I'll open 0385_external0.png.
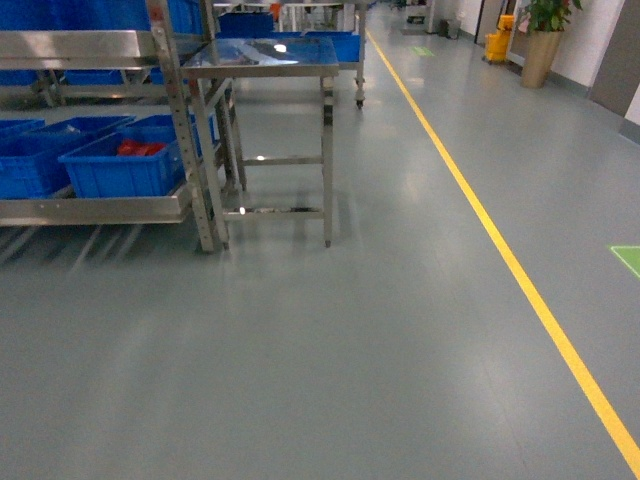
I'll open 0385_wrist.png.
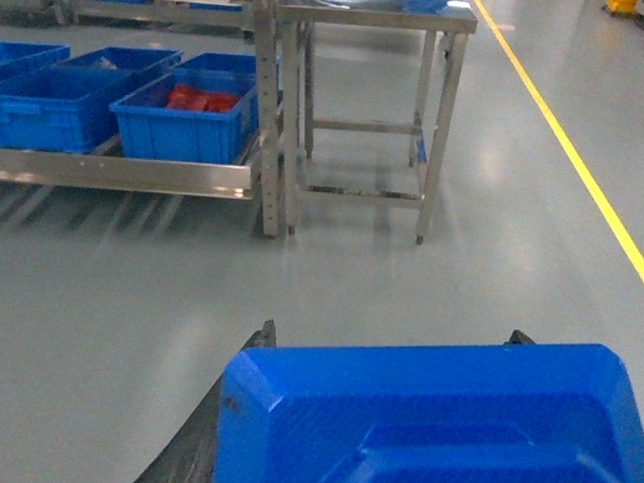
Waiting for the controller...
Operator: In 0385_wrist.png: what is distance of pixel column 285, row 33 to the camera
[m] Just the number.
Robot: 1.39
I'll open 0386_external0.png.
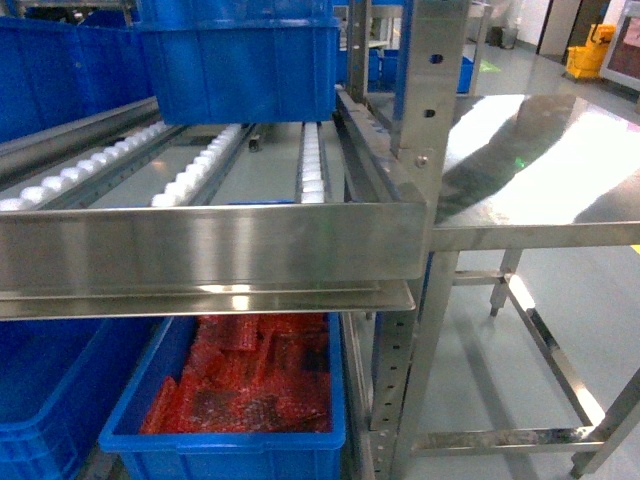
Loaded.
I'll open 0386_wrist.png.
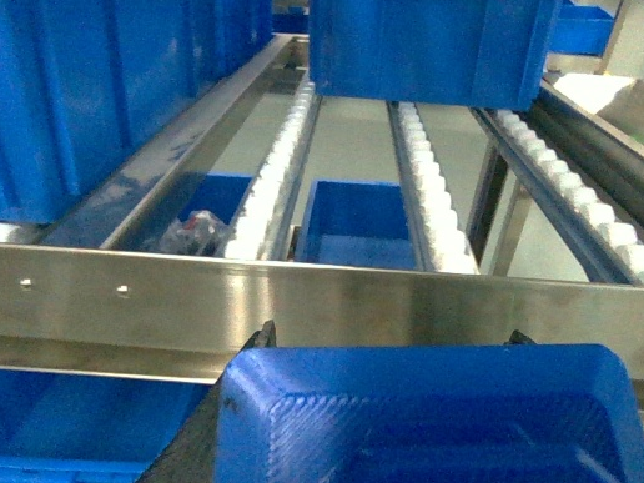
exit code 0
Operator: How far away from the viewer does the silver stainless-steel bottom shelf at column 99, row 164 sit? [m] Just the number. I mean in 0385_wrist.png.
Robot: 1.51
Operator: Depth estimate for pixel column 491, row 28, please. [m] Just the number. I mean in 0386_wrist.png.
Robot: 0.65
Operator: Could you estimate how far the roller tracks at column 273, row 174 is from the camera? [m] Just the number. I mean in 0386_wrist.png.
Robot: 0.47
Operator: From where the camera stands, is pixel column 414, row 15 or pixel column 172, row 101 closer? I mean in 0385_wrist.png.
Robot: pixel column 414, row 15
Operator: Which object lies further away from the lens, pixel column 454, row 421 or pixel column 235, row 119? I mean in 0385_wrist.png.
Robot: pixel column 235, row 119
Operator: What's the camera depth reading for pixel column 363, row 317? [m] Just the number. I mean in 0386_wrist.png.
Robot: 0.29
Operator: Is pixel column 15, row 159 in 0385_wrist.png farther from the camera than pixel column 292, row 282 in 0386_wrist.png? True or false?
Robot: True
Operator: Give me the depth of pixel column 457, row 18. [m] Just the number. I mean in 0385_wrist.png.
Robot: 1.33
